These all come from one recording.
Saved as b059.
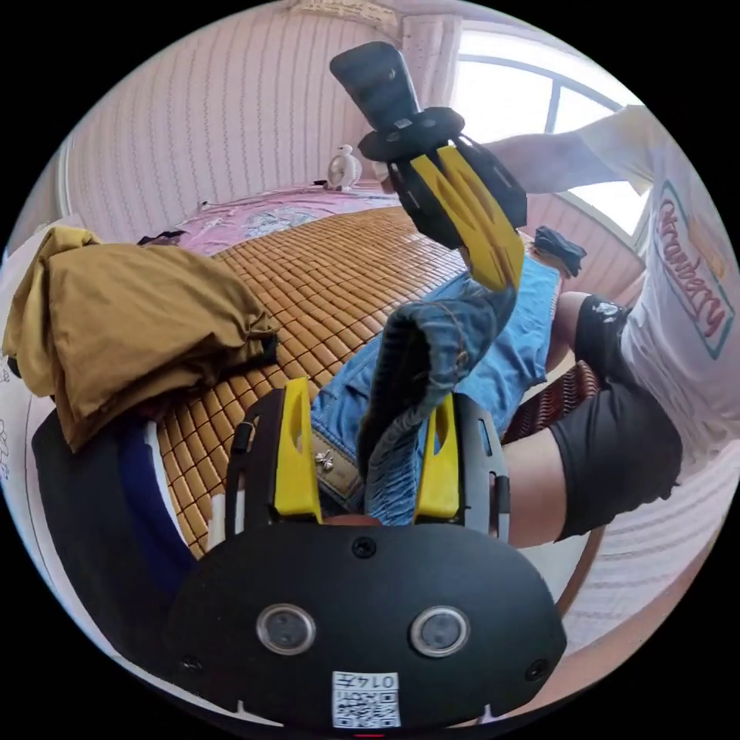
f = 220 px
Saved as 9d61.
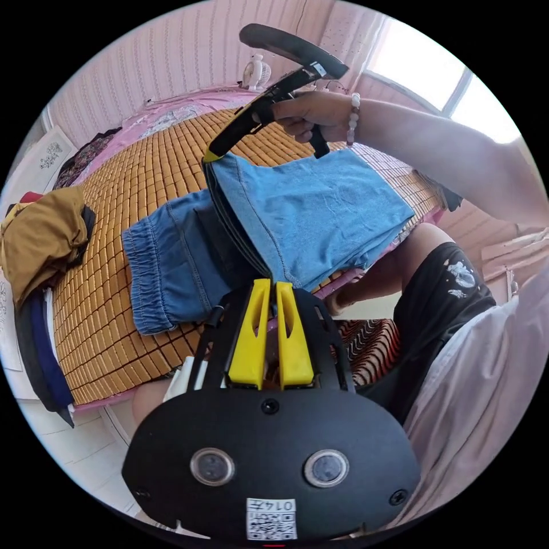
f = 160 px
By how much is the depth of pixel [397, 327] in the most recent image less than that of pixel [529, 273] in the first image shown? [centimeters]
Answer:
27 cm
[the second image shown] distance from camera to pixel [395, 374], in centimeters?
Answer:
16 cm
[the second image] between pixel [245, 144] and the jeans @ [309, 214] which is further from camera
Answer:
Pixel [245, 144]
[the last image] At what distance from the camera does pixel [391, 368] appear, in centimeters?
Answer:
22 cm
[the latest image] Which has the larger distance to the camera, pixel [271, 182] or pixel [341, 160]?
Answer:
Pixel [341, 160]
